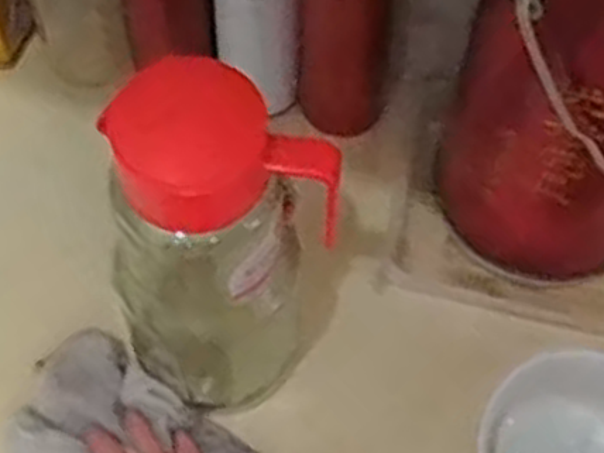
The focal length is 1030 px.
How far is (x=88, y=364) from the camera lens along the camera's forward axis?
26.24 inches

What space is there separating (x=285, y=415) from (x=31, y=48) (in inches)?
13.94

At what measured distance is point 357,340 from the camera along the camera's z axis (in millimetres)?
705

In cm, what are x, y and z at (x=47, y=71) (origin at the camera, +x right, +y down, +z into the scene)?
(-20.2, -12.3, 79.9)

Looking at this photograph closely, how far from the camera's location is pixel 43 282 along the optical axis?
2.441ft

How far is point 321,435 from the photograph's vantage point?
2.261ft

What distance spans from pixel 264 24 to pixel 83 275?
0.741 feet

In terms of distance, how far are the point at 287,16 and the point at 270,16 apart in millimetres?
12

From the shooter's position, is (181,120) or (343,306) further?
(343,306)

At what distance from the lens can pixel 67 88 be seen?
2.602 ft

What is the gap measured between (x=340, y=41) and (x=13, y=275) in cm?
29.2

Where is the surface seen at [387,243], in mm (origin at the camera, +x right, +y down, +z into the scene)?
(61, 12, 744)

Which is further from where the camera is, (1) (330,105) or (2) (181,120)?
(1) (330,105)

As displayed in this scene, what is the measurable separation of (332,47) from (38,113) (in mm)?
248

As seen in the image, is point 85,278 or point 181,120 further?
point 85,278

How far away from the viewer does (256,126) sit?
1.579 ft

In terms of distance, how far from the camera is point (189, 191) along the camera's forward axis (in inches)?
18.39

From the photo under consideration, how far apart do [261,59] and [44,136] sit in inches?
7.29

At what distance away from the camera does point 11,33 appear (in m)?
0.785

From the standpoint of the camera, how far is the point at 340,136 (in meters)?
0.778

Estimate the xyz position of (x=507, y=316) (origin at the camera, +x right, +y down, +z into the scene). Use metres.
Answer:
(0.136, 0.059, 0.696)
